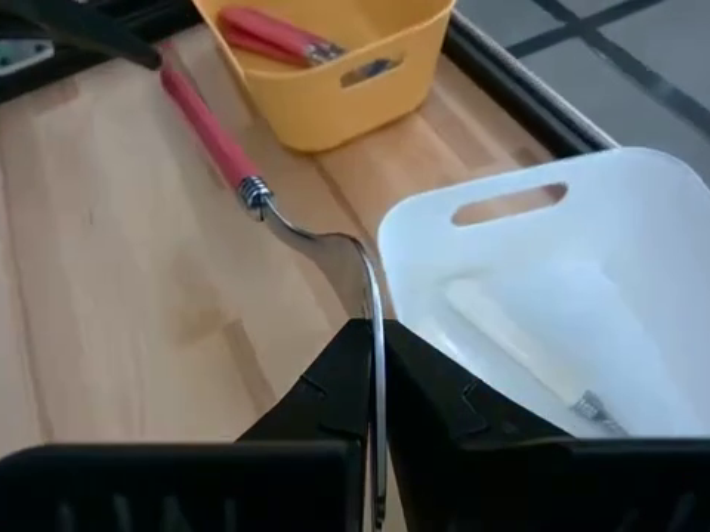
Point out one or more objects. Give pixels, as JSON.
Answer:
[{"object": "orange bin", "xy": [339, 59]}]

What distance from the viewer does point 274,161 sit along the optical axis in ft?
1.116

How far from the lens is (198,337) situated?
0.275 m

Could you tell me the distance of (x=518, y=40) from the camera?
1.673 metres

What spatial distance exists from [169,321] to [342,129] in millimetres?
167

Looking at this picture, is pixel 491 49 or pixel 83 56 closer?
pixel 491 49

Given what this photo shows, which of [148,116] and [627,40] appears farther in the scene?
[627,40]

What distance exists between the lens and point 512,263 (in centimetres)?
26.8

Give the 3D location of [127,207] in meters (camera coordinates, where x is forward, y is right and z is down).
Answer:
(0.329, -0.160, -0.041)

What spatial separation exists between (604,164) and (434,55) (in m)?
0.148

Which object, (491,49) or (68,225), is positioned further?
(491,49)

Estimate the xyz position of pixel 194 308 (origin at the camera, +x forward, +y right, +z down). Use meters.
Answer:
(0.285, -0.097, 0.025)

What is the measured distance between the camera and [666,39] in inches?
63.33

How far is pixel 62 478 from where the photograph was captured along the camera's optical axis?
32 mm

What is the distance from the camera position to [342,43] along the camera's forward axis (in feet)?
1.293

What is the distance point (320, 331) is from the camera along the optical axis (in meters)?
0.271

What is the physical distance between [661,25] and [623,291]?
1845 mm

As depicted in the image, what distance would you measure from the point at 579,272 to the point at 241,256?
0.652ft
